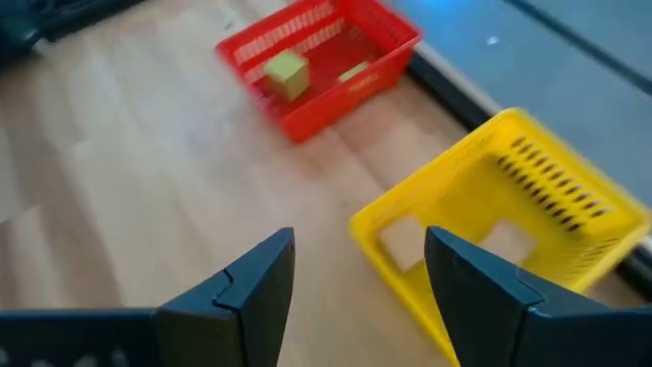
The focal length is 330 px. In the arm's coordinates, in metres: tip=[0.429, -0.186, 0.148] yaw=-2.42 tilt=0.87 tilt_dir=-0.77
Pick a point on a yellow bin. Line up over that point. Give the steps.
Yellow bin: at (476, 194)
Where the gripper would land: (364, 310)
Offset right in the picture: about 0.097 m
Offset up in the picture: about 0.089 m
Picture right, in the arm's axes = (cos(yaw), sin(yaw)) = (cos(-2.42), sin(-2.42)) = (-0.751, -0.661)
Picture up, in the arm's axes = (-sin(yaw), cos(yaw)) = (0.661, -0.751)
Move = offset right * picture right + offset up * picture up = 0.097 * (-0.751, -0.661) + 0.089 * (0.661, -0.751) = (-0.014, -0.131) m
Goal = tip + move = (0.429, -0.186) + (-0.014, -0.131) = (0.415, -0.317) m
Length of the move = sqrt((-0.014)^2 + (-0.131)^2) = 0.132 m
Lined up to begin with (within 0.02 m)? 0.132 >= 0.02, so no
